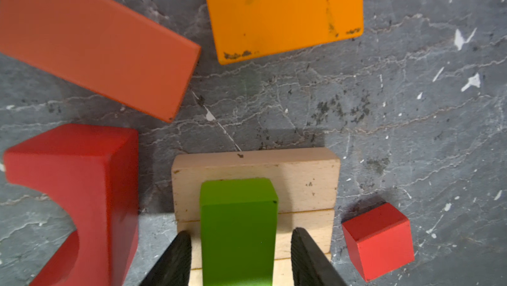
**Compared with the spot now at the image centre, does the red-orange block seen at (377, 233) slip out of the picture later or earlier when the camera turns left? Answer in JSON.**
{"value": "earlier"}

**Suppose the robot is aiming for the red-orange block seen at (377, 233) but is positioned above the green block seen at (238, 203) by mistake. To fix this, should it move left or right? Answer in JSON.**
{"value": "right"}

